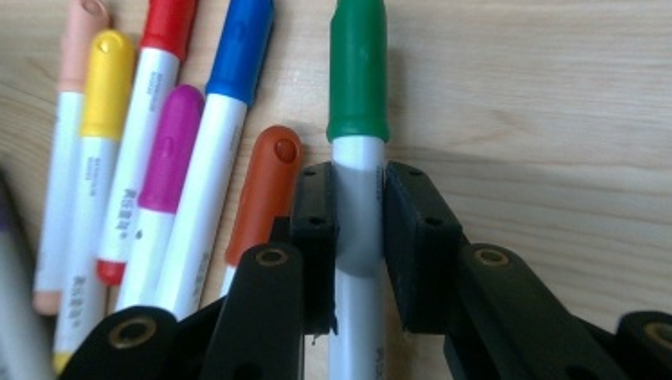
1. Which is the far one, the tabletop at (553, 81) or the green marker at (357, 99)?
the tabletop
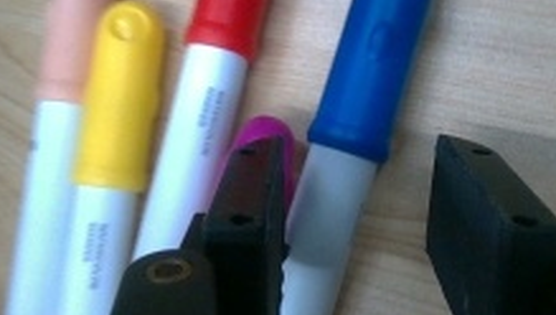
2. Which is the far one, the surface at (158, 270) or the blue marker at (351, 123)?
the blue marker at (351, 123)
